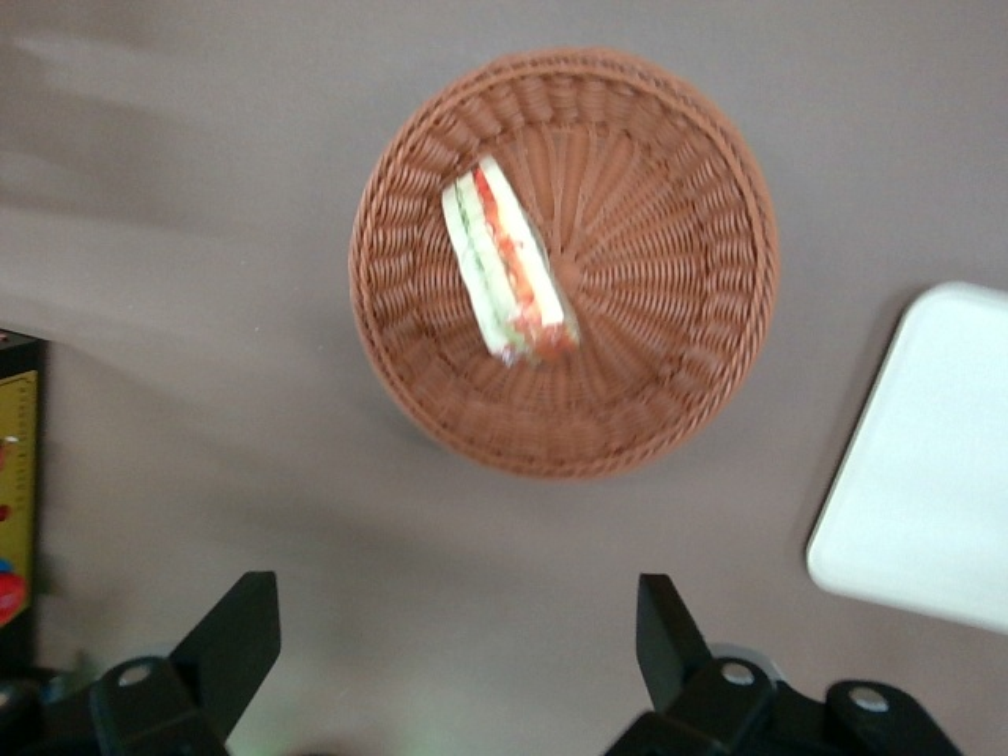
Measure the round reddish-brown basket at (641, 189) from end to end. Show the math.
Physical span ≈ 28.9 cm
Edge pixels: (563, 49), (563, 478)
Span in the image = 478 - 49 = 429 px
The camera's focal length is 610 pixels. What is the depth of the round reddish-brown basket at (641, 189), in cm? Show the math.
Distance = focal length · physical span / span in the image = 610 · 28.9 / 429 = 41.1 cm
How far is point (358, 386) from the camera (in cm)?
50.3
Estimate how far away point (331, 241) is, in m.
0.47
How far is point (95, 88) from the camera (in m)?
0.45
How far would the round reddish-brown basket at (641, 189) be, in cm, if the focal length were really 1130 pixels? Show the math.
Distance = focal length · physical span / span in the image = 1130 · 28.9 / 429 = 76.1 cm
